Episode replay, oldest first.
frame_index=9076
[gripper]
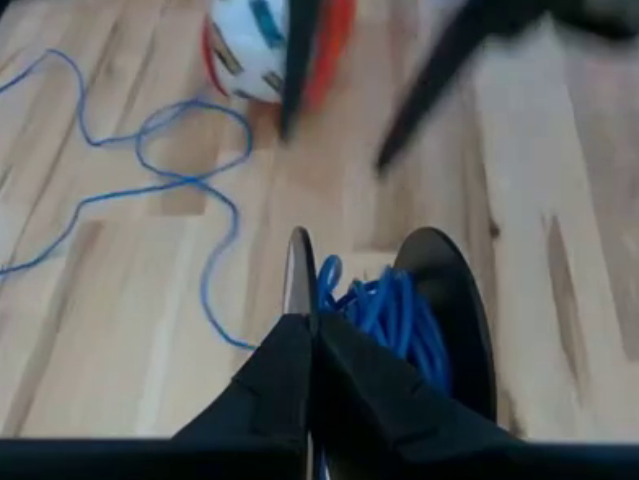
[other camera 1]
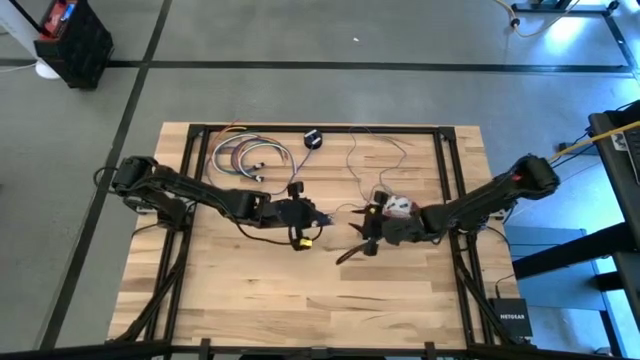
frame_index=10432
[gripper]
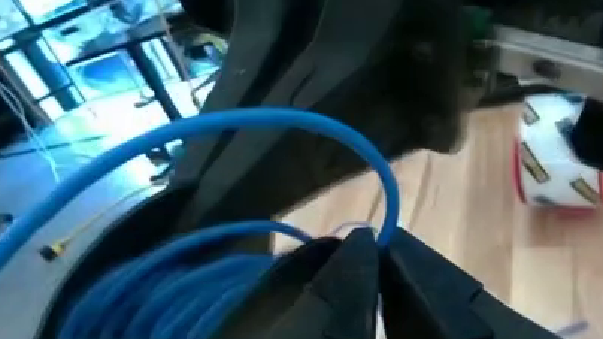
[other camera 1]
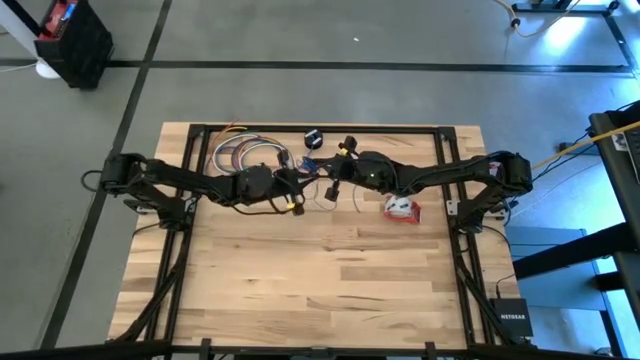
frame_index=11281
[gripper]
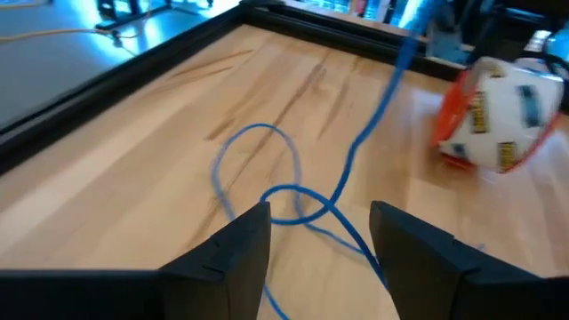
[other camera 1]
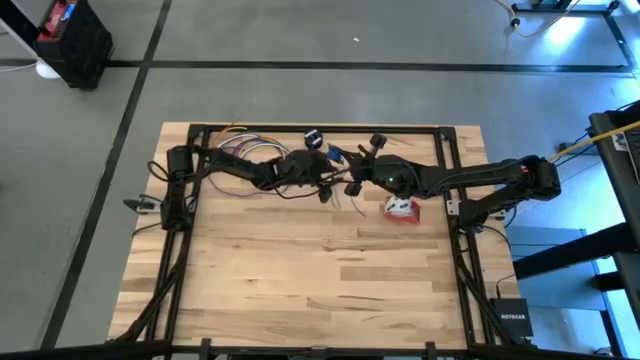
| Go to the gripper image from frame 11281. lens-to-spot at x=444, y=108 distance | 0.28 meters |
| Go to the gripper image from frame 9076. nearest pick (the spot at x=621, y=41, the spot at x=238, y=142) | the spot at x=621, y=41 |
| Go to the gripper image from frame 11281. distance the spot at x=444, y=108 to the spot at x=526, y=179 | 0.10 meters |
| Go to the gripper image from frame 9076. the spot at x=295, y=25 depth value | 0.17 meters |
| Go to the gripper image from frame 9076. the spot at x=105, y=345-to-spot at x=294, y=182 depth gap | 0.05 meters |
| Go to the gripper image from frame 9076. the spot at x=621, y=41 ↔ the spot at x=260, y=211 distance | 0.19 meters |
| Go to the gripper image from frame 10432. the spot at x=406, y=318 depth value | 0.08 meters |
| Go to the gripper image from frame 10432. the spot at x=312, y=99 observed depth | 0.11 meters |
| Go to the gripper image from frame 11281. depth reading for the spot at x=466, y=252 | 0.06 meters |
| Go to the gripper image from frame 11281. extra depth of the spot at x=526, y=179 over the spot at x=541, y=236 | 0.05 meters |
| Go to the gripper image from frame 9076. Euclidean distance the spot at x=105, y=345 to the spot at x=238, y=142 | 0.16 meters |
